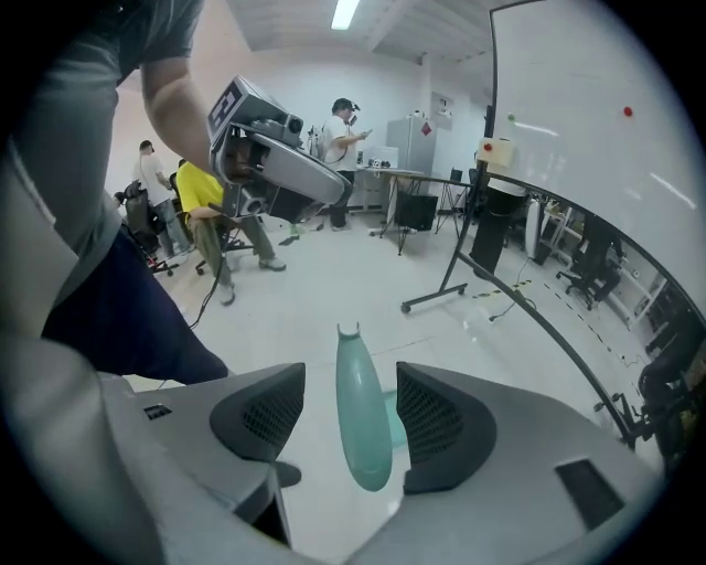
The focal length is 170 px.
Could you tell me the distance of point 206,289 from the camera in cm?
147.6

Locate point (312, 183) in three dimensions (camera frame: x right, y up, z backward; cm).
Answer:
(-3.5, 9.2, -14.5)

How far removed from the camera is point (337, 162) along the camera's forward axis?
6.341 ft

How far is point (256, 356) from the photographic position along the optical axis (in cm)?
95.9

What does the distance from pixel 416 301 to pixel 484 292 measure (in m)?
0.86

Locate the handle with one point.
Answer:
(360,425)

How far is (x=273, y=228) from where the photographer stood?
8.962ft

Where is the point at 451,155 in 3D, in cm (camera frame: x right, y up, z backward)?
(234.7, 286.3, -294.4)

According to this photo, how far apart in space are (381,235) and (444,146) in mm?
2800

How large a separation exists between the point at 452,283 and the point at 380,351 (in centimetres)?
107.8

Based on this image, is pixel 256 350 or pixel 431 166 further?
pixel 431 166

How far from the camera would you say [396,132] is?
93.97 inches

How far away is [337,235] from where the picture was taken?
2490 mm

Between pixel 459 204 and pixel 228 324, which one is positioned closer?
pixel 228 324

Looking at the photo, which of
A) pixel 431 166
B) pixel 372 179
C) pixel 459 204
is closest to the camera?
pixel 431 166

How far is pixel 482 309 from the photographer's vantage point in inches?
47.60

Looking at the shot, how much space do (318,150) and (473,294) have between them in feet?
8.38

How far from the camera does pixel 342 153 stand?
6.170 ft
